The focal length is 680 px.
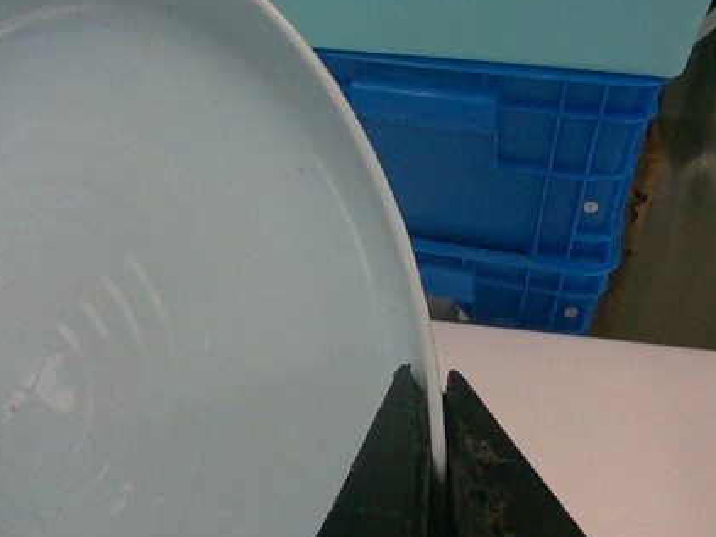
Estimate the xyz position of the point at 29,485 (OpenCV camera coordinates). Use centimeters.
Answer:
(-6.4, 4.2, 13.4)

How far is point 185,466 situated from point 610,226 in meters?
0.461

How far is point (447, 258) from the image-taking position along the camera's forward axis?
1.859 feet

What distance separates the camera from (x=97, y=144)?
0.131 metres

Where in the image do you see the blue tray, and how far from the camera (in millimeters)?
(523, 180), 506 millimeters

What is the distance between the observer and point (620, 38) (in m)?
0.417

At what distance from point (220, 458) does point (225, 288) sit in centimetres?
2.9

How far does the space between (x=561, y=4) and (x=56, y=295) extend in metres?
0.374

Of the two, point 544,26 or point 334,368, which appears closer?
point 334,368

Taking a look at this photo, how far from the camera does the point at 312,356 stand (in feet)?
0.364

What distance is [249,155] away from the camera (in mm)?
115

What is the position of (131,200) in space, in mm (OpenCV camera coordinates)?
(-43, -13, 128)

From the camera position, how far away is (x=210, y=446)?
0.119 meters

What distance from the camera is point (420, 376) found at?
0.091 meters

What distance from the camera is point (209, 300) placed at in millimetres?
120

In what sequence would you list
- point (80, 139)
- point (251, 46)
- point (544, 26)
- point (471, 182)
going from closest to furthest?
1. point (251, 46)
2. point (80, 139)
3. point (544, 26)
4. point (471, 182)

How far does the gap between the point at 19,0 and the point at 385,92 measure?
1.180 feet

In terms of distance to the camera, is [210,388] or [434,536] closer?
[434,536]
